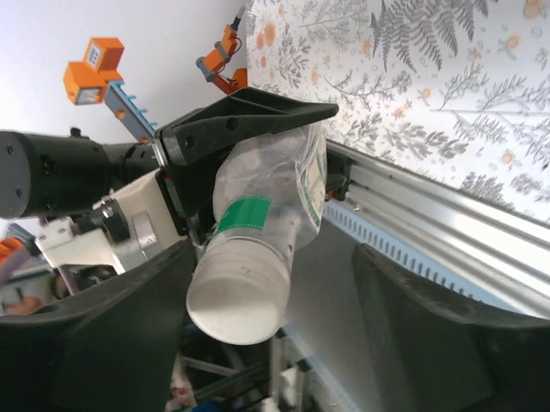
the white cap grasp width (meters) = 0.036
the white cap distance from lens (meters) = 0.122
